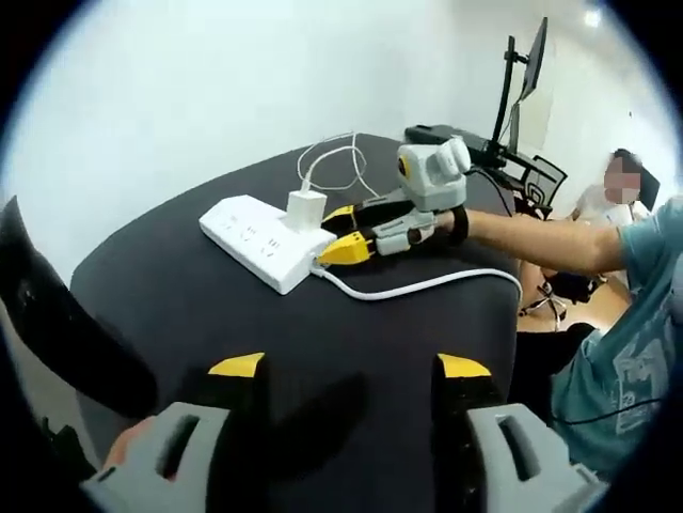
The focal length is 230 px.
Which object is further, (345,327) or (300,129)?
(300,129)

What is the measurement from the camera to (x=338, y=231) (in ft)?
1.021

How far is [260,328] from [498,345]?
258mm

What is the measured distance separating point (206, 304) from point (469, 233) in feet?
1.065

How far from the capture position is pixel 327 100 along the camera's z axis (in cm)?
67.0

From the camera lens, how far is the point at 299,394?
0.160 m

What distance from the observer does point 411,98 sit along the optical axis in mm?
1133

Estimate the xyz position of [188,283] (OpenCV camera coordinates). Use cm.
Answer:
(-20.2, 3.3, 23.6)

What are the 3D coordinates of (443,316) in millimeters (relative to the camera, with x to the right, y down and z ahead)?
(108, 65, 229)

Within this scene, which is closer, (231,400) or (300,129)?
(231,400)

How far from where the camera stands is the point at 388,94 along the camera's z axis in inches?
36.92

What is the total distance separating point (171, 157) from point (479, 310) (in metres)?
0.649

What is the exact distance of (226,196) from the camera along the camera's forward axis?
41.5cm

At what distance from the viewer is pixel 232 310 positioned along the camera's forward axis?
21.7cm

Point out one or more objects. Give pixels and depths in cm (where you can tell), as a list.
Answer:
- white power strip [260, 242]: 25.7 cm
- white charger [306, 210]: 25.7 cm
- teal shirt [631, 322]
- black table [213, 322]: 20.3 cm

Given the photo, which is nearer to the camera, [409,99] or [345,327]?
[345,327]

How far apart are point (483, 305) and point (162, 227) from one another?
545mm

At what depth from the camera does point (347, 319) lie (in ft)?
0.733
